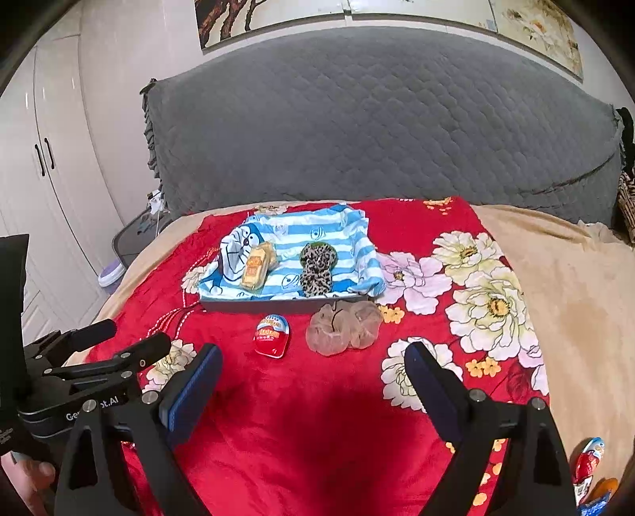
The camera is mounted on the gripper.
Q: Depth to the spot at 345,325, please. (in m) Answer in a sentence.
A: The range from the camera to the spot at 345,325 is 0.305 metres.
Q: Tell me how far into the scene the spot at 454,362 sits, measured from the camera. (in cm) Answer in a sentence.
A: The camera sees the spot at 454,362 at a depth of 27.0 centimetres.
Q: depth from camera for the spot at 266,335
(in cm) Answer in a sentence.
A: Looking through the camera, the spot at 266,335 is about 33.1 centimetres away.
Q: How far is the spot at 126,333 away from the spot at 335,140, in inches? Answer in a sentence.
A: The actual distance between the spot at 126,333 and the spot at 335,140 is close to 29.3 inches.
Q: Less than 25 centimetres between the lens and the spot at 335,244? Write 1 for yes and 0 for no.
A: 0
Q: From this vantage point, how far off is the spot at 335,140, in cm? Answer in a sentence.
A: Looking through the camera, the spot at 335,140 is about 64.5 centimetres away.
